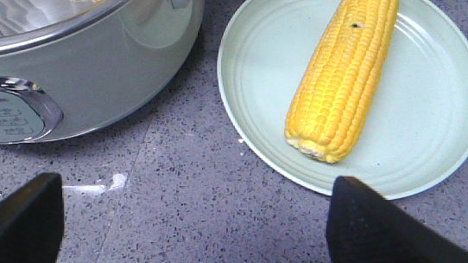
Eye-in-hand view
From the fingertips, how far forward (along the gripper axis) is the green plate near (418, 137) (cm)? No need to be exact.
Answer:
The gripper's remaining advance to be level with the green plate near (418, 137) is 18 centimeters.
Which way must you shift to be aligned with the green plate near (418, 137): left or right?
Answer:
With the gripper as reference, the green plate near (418, 137) sits to the right.
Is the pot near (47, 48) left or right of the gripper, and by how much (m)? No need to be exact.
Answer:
The side-to-side move that centers the gripper on the pot near (47, 48) is 0.08 meters left.
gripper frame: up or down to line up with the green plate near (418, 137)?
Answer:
To aim directly at the green plate near (418, 137), the end effector must shift, in its own frame, down.
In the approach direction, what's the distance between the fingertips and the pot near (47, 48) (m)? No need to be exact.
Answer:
In the pointing direction, the distance still to close between the jaws and the pot near (47, 48) is 0.11 meters.
